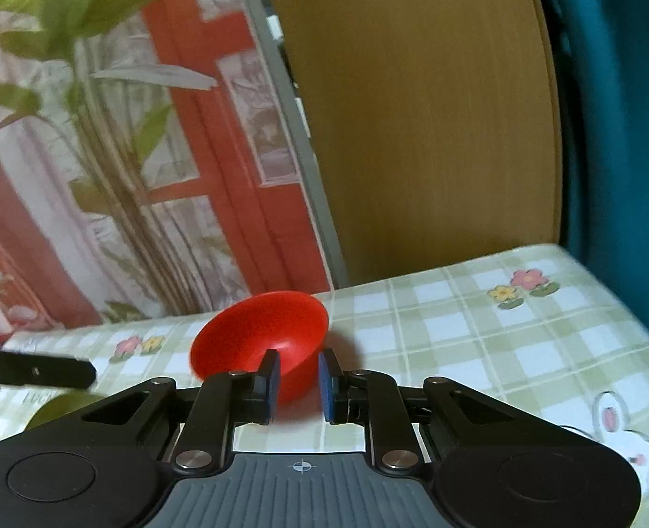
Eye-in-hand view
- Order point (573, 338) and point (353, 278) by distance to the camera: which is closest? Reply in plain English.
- Point (573, 338) is closest.
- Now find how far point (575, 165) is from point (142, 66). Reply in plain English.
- About 503 mm apart.
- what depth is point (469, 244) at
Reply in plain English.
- Close to 419 mm.
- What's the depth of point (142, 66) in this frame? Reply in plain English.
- 296 mm or so.
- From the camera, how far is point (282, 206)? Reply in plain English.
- It's about 386 mm away.
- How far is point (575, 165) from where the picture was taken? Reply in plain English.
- Around 332 mm.
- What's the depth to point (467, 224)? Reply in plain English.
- It's about 405 mm away.
